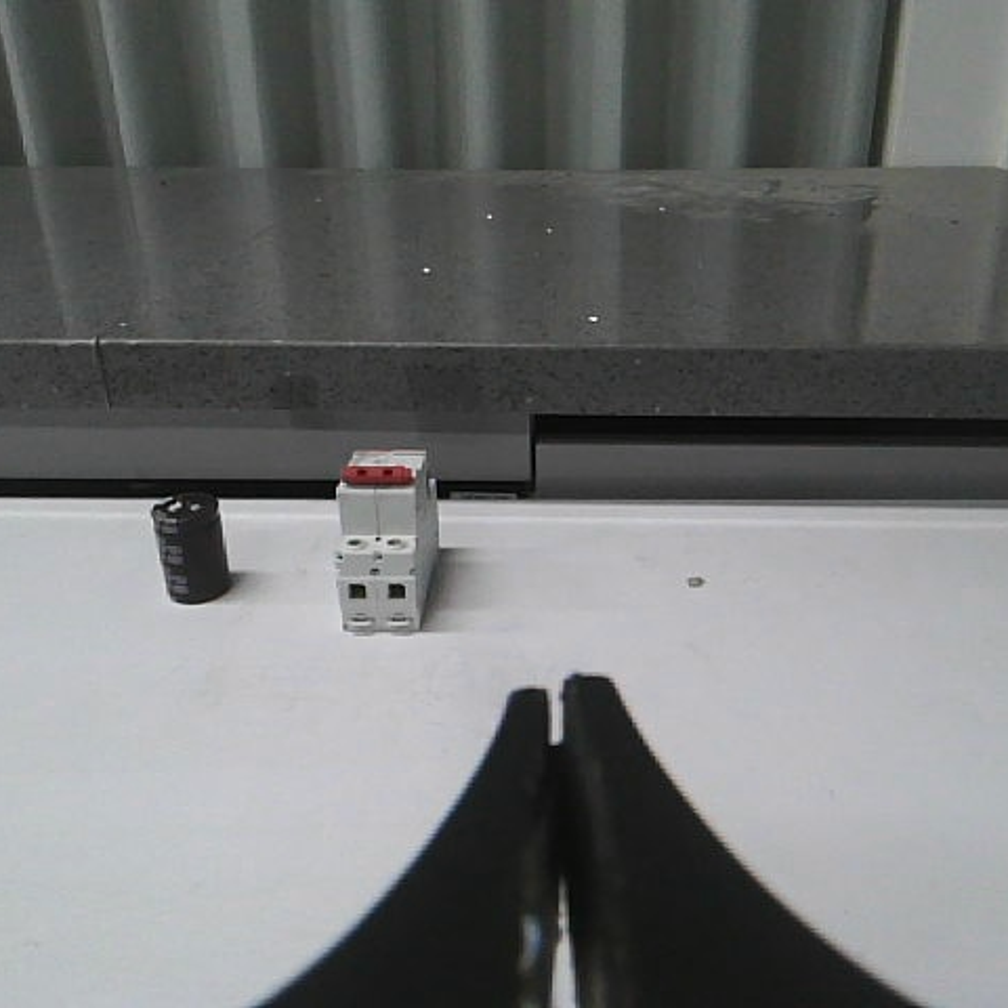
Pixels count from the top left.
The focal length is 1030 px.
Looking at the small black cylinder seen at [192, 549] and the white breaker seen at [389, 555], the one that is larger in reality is the white breaker.
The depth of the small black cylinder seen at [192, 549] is 19.0 inches.
